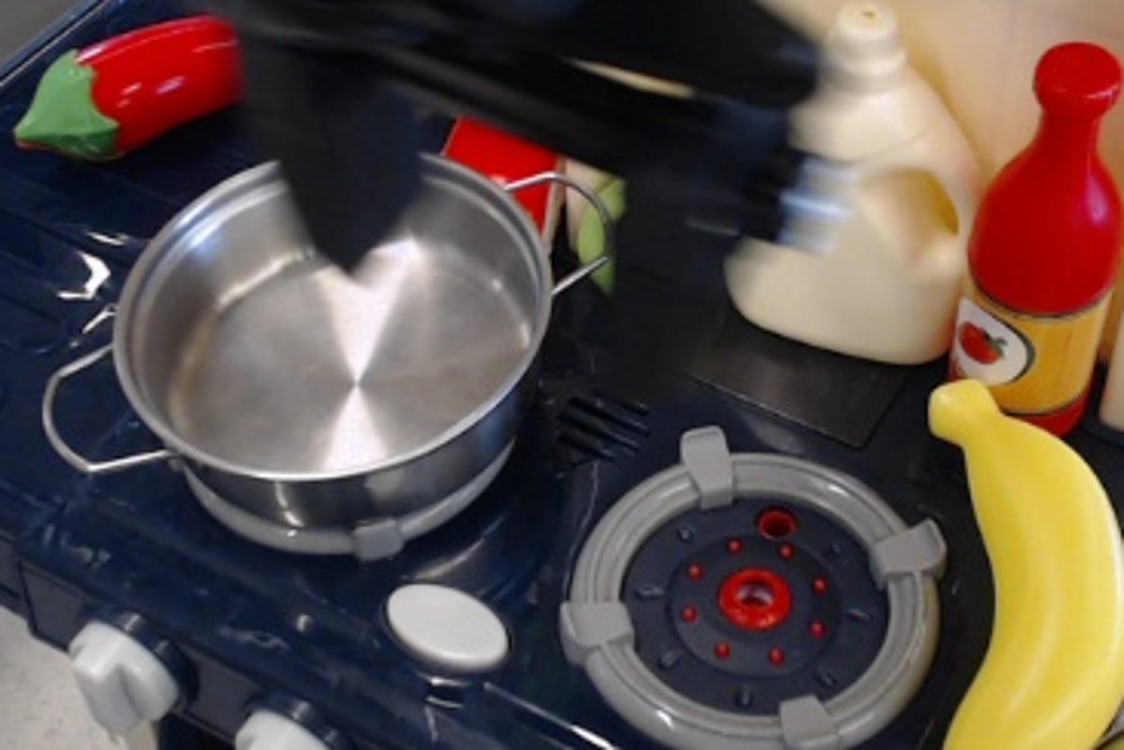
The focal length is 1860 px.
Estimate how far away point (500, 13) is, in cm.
24.6
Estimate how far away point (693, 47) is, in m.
0.24
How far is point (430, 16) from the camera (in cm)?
24.8
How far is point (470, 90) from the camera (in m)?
0.27
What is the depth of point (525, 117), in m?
0.27
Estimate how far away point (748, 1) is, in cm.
25.0
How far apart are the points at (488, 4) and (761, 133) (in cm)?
4.0
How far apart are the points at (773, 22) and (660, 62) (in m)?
0.02
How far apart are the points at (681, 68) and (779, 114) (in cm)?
1.5
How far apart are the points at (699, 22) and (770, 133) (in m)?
0.02
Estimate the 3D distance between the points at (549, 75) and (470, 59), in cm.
1.2
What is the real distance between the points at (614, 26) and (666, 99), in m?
0.02
